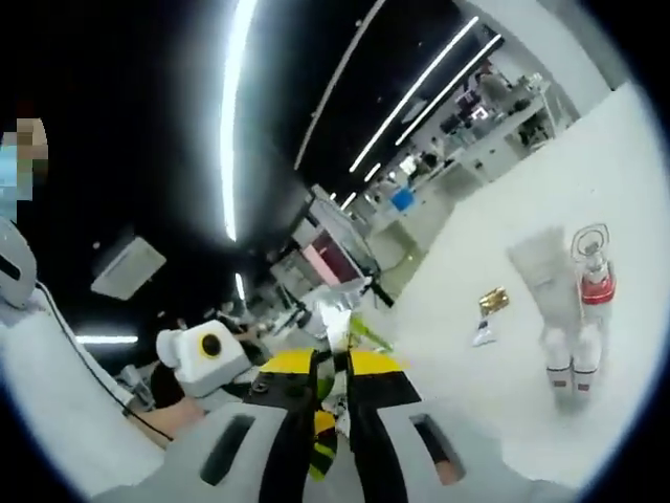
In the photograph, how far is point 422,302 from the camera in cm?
59.8

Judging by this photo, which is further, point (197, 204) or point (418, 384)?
point (197, 204)

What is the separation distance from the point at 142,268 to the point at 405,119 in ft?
20.07

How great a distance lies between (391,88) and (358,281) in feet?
14.25

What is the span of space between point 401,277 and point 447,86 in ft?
14.66

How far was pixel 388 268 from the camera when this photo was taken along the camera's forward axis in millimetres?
3768

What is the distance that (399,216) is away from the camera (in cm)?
301.8

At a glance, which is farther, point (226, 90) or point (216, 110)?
point (216, 110)

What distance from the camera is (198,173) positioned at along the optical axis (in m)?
2.18

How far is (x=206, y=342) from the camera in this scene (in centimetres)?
17.6

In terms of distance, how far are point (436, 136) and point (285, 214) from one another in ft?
17.16

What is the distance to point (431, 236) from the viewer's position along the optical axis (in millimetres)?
2746

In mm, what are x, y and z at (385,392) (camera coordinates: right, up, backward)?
(21, -54, -72)

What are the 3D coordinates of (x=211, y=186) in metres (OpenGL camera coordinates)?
(-1.563, 0.878, -2.516)

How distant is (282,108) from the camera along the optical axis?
7.946ft

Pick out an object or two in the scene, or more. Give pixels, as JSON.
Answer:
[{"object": "tubes", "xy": [587, 348]}]

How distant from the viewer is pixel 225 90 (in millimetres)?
1309

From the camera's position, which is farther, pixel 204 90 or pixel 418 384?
pixel 204 90
